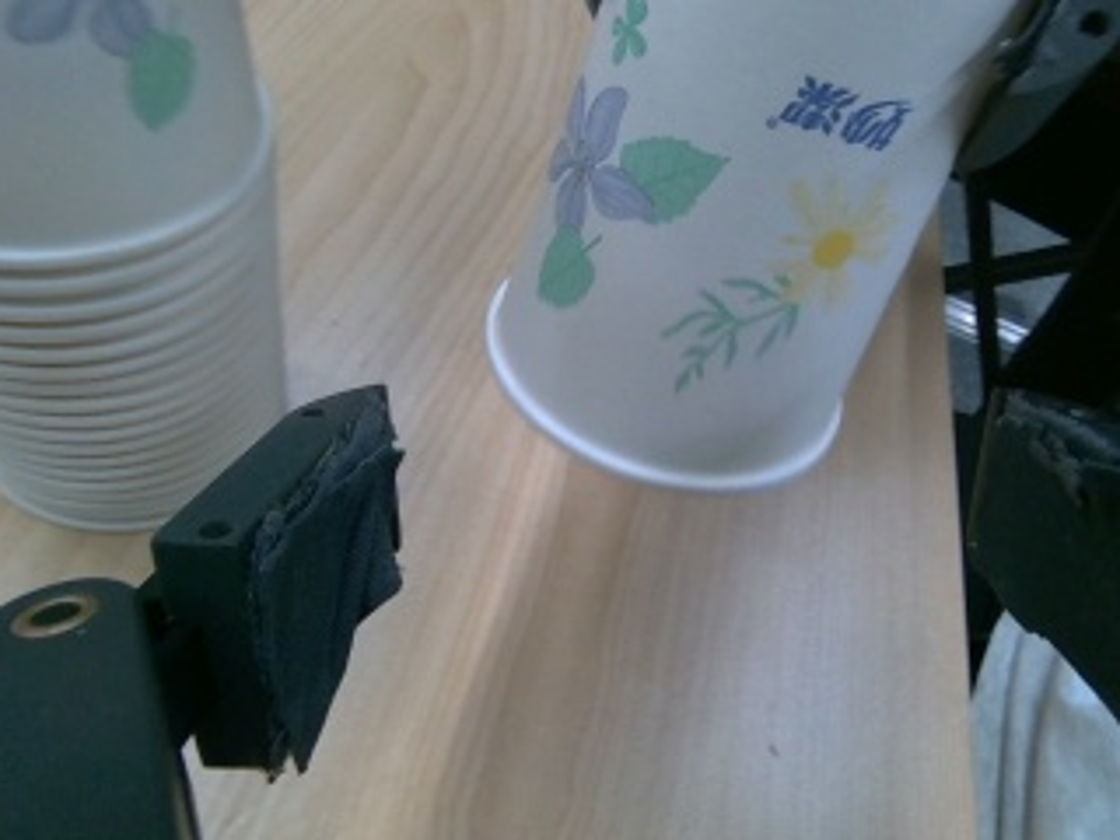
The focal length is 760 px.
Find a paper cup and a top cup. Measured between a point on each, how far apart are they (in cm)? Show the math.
Paper cup: at (764, 124), depth ≈ 9.6 cm
Top cup: at (64, 134), depth ≈ 10.2 cm
Offset across the image ≈ 9.4 cm
Depth offset = 10.2 − 9.6 = 0.6 cm
Distance = √(offset across the image² + depth offset²) = √(9.4² + 0.6²) = 9.4 cm
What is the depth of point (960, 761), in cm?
21.9
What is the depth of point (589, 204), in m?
0.113
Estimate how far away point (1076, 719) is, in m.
0.222
